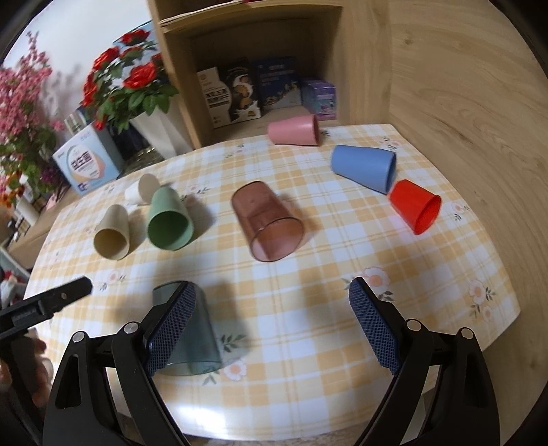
(1) Calculate the distance from the point at (286, 324) to the point at (312, 388). Give it in inches.
Solution: approx. 3.2 in
(2) Work out how far the point at (312, 388) is from the camera's viewpoint. Give it in inches.
Solution: approx. 6.5 in
(3) What is the Euclidean distance between the point at (229, 305) and the point at (175, 260), in inches?
Solution: approx. 4.7 in
(4) the camera and the point at (175, 260) less than 30 in apart? (yes/no)
Solution: yes
(5) Give me the depth of the point at (229, 305). Give it in inches.
Solution: approx. 9.6 in
(6) Report the depth value at the point at (182, 250). Give it in inches.
Solution: approx. 12.2 in
(7) camera to the point at (336, 156) distance pls
Give it in inches.
Solution: approx. 13.3 in
(8) If you measured straight from the point at (421, 135) to the point at (182, 250) with a ruler, what would you get, in inches?
Solution: approx. 22.3 in
